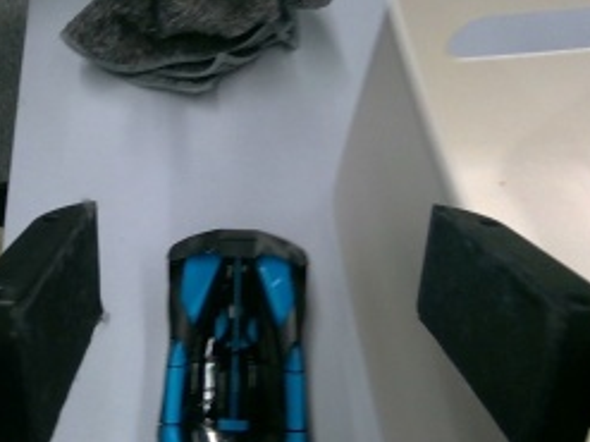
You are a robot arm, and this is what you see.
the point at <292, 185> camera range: 31.4 centimeters
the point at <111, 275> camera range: 27.3 centimeters
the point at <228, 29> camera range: 30.1 centimeters
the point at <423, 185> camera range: 16.3 centimeters
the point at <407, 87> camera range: 16.6 centimeters
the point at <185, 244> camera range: 25.0 centimeters
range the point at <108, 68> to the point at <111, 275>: 13.7 centimeters
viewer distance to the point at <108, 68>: 31.6 centimeters
